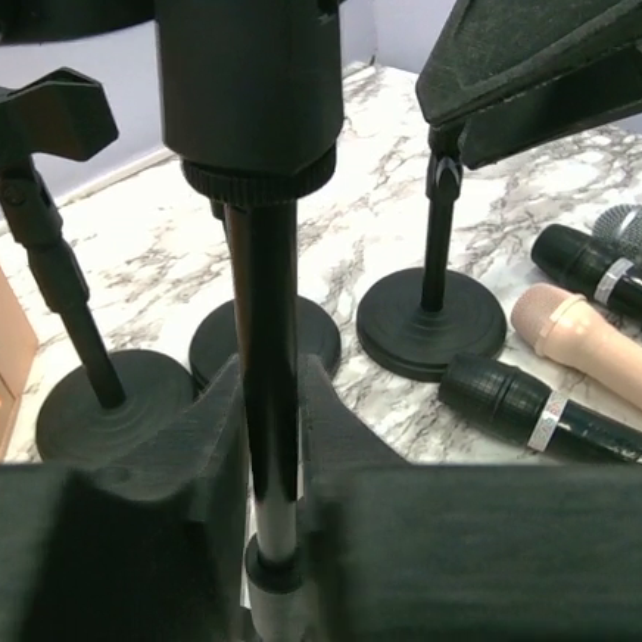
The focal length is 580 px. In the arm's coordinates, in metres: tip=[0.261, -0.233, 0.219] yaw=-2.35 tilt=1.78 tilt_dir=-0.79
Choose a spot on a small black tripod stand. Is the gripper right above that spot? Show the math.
Small black tripod stand: at (265, 305)
Where the gripper would land: below the image
Gap right in the image: about 0.004 m
Gap up in the image: about -0.033 m, after correcting for the viewing angle (in raw pixels, the point is above the landing spot)
Image right, in the arm's axes = (cos(yaw), sin(yaw)) = (cos(-2.35), sin(-2.35)) = (-0.703, -0.711)
Image up, in the arm's axes = (-sin(yaw), cos(yaw)) = (0.711, -0.703)
Move = gap right * image right + gap up * image up = 0.004 * (-0.703, -0.711) + (-0.033) * (0.711, -0.703) = (-0.026, 0.020) m
Goal = tip + move = (0.261, -0.233) + (-0.026, 0.020) = (0.235, -0.213) m
Length of the move = sqrt((-0.026)^2 + 0.020^2) = 0.033 m
Lined up (within 0.02 m)? 0.033 >= 0.02, so no
